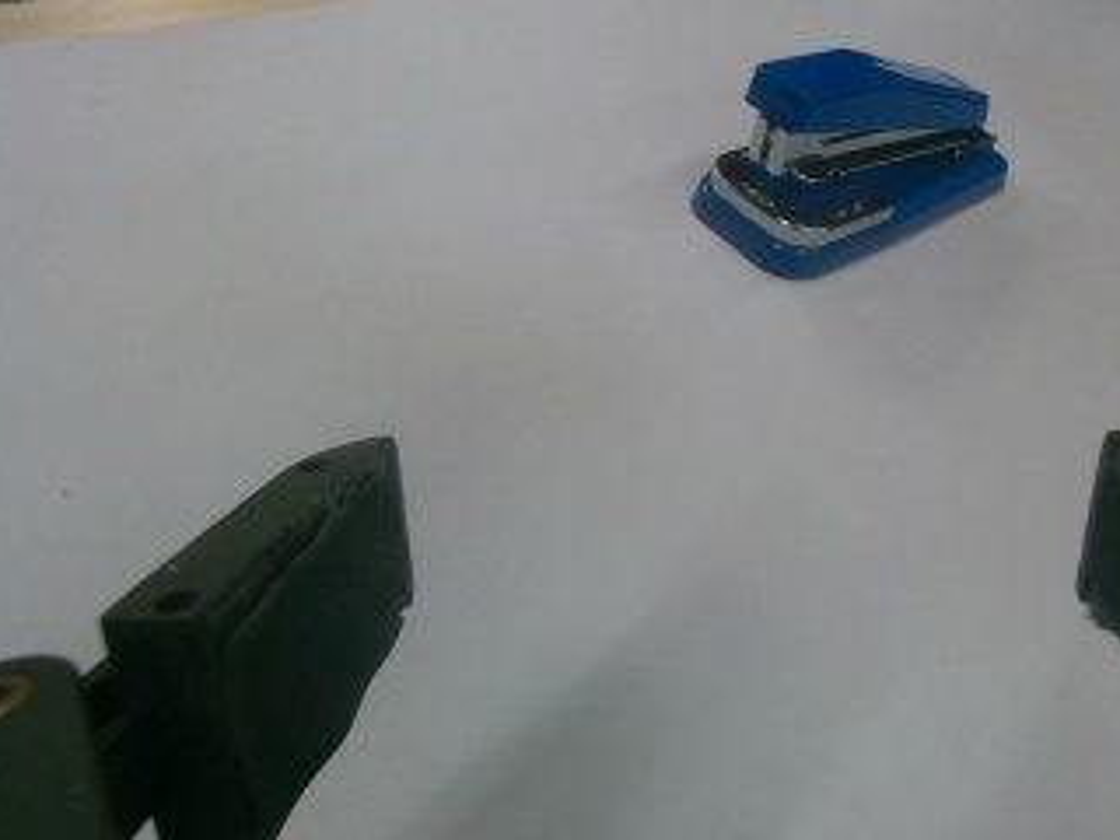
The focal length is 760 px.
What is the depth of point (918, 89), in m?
0.249
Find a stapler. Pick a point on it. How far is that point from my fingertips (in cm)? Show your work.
Where the fingertips would meet: at (738, 463), depth ≈ 11.2 cm
Stapler: at (866, 162), depth ≈ 25.5 cm
Forward = object depth - fingertip depth = 25.5 - 11.2 = 14.3 cm
Right of the fingertips ≈ 5.7 cm
Down from the fingertips ≈ -9.3 cm
Straight-line distance = sqrt(forward^2 + right^2 + down^2) = sqrt(14.3^2 + 5.7^2 + (-9.3)^2) = 18.0 cm
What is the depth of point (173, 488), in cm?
16.3
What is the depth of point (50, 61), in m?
0.275
